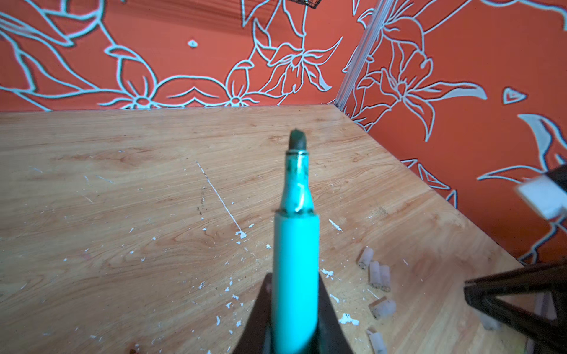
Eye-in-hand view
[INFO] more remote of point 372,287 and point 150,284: point 372,287
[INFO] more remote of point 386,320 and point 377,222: point 377,222
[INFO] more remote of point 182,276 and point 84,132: point 84,132
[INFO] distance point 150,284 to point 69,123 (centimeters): 34.9
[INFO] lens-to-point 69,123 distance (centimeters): 37.1
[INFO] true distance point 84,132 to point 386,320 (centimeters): 58.7
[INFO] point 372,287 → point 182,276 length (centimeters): 27.9
